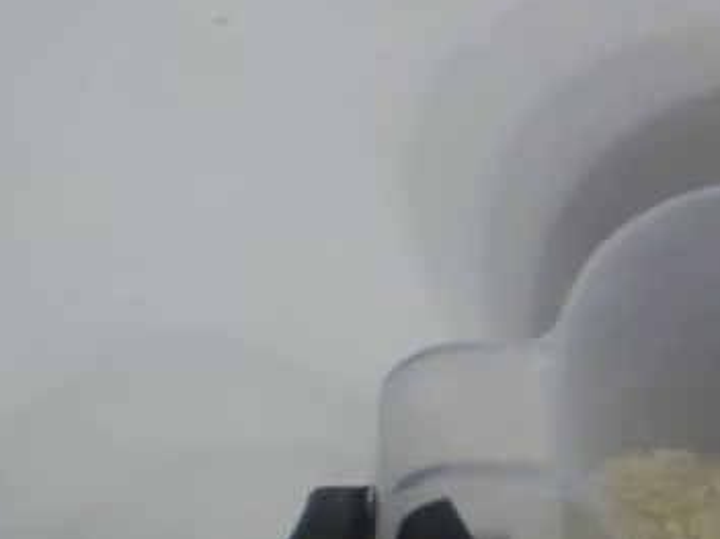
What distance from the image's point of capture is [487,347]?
208 millimetres

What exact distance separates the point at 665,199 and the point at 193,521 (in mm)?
135

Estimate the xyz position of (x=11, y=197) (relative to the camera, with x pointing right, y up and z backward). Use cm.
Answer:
(-7.6, 1.5, -23.4)

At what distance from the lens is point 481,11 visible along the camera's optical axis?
298 millimetres

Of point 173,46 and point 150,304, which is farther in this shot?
point 173,46

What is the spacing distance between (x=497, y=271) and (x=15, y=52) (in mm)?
132

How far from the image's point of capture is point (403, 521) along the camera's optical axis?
10.7 centimetres

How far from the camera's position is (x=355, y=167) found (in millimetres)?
249

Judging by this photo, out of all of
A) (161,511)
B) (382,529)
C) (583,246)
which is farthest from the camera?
(583,246)

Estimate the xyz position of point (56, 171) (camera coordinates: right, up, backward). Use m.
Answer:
(-0.068, 0.022, -0.240)

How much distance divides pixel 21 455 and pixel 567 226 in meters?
0.126

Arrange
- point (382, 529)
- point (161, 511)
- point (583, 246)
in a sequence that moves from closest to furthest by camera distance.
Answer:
point (382, 529) → point (161, 511) → point (583, 246)

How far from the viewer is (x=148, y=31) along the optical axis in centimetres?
27.8

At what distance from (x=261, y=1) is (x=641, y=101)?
0.344 ft

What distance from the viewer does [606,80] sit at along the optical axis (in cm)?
28.0

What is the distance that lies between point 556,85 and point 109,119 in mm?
113

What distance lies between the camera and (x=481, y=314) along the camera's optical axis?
22.0cm

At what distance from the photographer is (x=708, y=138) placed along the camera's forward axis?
0.266 metres

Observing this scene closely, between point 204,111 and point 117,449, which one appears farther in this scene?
point 204,111

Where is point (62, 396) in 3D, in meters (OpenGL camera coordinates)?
(-0.056, -0.024, -0.200)

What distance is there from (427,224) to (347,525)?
5.40 inches

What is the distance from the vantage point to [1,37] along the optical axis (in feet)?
0.888
